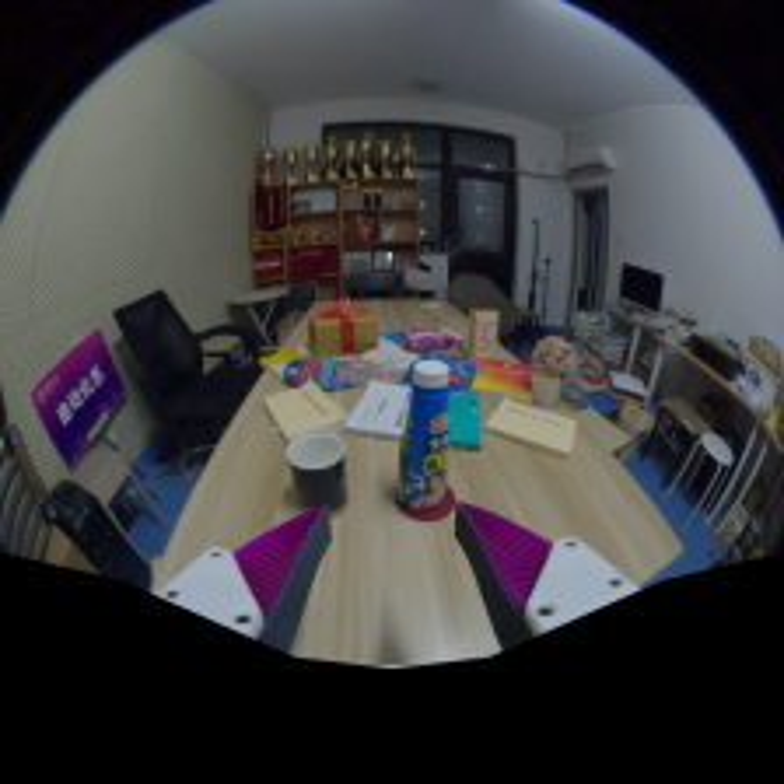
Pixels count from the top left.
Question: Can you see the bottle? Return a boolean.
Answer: True

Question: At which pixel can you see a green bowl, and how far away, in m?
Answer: I can't find the green bowl in this picture.

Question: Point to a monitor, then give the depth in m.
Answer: <642, 299>, 1.945 m

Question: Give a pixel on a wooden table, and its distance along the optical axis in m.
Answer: <379, 579>, 0.321 m

